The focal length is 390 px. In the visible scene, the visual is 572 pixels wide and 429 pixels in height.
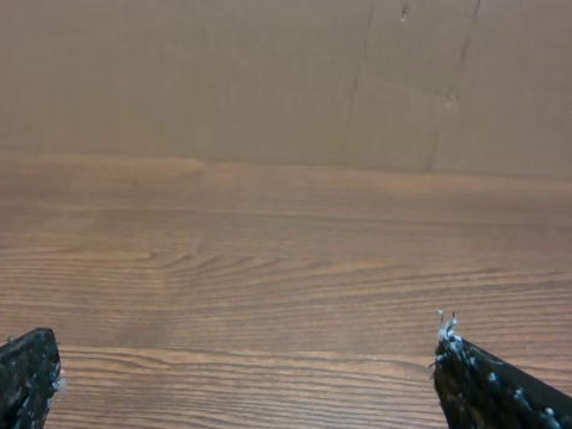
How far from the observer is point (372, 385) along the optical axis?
0.29 m

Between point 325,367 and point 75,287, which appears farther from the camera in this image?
point 75,287

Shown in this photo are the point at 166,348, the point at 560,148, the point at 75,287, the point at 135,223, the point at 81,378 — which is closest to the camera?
the point at 81,378

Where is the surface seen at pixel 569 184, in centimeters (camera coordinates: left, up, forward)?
(-45.5, 4.9, 66.2)

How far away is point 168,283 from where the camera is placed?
35.6cm

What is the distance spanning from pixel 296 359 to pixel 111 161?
1.437 feet

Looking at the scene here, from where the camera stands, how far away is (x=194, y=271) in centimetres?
37.4

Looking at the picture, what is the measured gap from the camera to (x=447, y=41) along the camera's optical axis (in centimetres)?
56.2

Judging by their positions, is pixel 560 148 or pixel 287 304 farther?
pixel 560 148

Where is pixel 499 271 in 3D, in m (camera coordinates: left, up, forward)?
(-0.226, -0.060, 0.430)

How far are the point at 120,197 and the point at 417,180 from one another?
43.8 centimetres

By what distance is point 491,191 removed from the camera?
61.0 centimetres

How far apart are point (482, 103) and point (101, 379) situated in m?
0.62

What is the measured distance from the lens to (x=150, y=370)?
274 millimetres

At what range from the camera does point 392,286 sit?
0.39 meters

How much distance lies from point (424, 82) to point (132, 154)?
457 millimetres

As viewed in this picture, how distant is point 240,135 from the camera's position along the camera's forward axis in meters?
0.60

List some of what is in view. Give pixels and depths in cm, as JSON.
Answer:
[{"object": "cardboard wall", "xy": [252, 73], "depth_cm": 55.8}]
